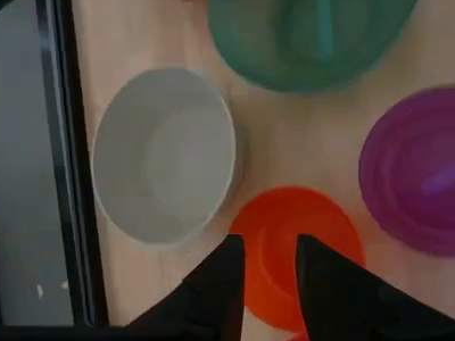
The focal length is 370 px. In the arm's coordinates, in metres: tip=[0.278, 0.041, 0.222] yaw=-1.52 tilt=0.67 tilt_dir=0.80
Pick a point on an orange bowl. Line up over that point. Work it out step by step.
Orange bowl: at (290, 211)
Where the gripper would land: (385, 237)
Error right in the image ~ -0.079 m
Error up in the image ~ 0.023 m
Image right, in the arm's axes = (cos(yaw), sin(yaw)) = (cos(-1.52), sin(-1.52)) = (0.051, -0.999)
Image up, in the arm's axes = (-sin(yaw), cos(yaw)) = (0.999, 0.051)
Move = error right * image right + error up * image up = -0.079 * (0.051, -0.999) + 0.023 * (0.999, 0.051) = (0.019, 0.080) m
New position = tip + move = (0.278, 0.041) + (0.019, 0.080) = (0.297, 0.121) m
Distance to move = sqrt(0.019**2 + 0.080**2) = 0.082 m
Lined up already (within 0.02 m)? 0.082 >= 0.02, so no
